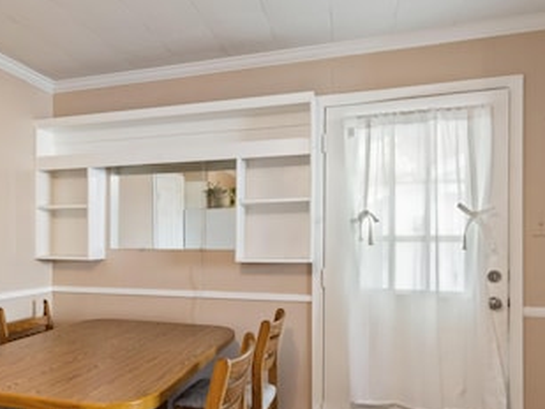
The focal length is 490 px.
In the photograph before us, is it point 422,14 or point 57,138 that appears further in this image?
point 57,138

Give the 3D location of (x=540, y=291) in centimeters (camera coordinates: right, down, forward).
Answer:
(135, 47, 281)

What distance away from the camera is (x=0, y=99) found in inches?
112

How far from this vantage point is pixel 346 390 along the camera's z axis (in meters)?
2.94

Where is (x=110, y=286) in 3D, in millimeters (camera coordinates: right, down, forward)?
(-1134, 570, 3219)

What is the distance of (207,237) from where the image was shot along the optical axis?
3.14m

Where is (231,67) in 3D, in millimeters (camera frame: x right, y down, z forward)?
(-285, -869, 3193)

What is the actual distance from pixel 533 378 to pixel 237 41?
7.97 ft

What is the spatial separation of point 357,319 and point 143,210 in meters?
1.53

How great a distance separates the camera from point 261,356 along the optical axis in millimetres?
2085

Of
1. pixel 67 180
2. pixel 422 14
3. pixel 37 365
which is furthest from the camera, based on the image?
pixel 67 180

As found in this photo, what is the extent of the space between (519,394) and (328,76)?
79.8 inches

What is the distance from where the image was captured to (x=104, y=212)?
10.7 feet

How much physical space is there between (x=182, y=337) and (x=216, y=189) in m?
1.03

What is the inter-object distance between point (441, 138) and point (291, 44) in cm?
100

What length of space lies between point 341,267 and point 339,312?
272mm

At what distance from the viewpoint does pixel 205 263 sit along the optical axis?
3.13 meters

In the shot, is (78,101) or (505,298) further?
(78,101)

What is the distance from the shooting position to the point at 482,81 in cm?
290

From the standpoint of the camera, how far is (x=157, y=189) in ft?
10.6

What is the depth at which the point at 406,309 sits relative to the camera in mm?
2905

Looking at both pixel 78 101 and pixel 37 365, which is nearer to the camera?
pixel 37 365

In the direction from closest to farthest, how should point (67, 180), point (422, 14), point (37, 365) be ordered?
point (37, 365), point (422, 14), point (67, 180)
